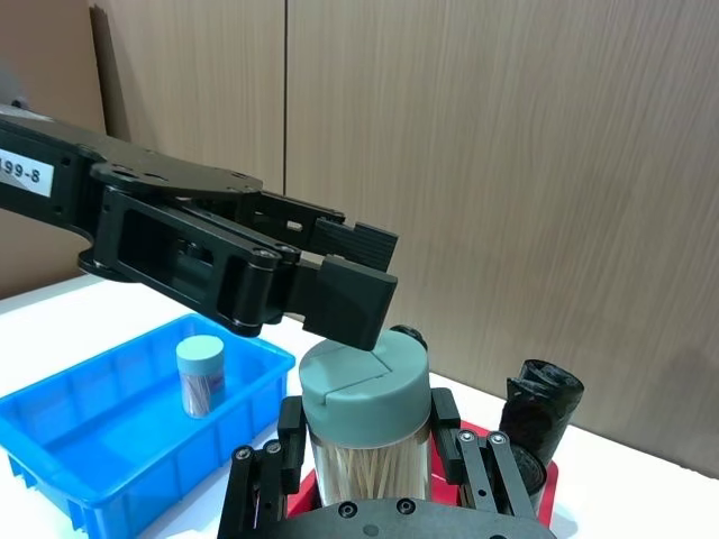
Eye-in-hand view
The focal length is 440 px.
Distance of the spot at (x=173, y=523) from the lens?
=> Somewhere near 38.1 centimetres.
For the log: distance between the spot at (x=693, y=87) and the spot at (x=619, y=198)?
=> Approximately 11.0 centimetres.
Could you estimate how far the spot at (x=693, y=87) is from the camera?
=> The depth is 38.8 centimetres.
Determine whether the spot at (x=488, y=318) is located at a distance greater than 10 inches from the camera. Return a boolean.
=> True
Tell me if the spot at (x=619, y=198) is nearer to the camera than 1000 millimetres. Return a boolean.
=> True
